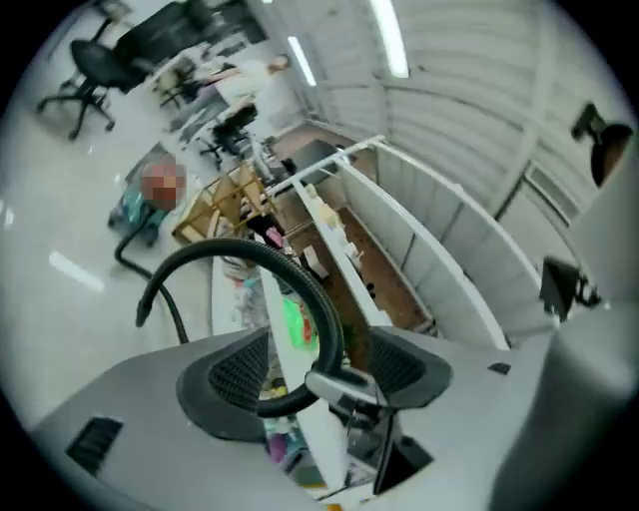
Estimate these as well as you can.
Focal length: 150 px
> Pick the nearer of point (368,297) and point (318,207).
point (368,297)
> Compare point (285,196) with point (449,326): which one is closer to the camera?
That would be point (449,326).
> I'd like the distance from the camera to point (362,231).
I'd estimate 158.7 centimeters.
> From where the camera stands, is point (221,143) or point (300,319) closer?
Point (300,319) is closer to the camera.
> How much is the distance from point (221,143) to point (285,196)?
It comes to 142.6 centimeters.
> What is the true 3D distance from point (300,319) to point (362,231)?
117.2 centimeters
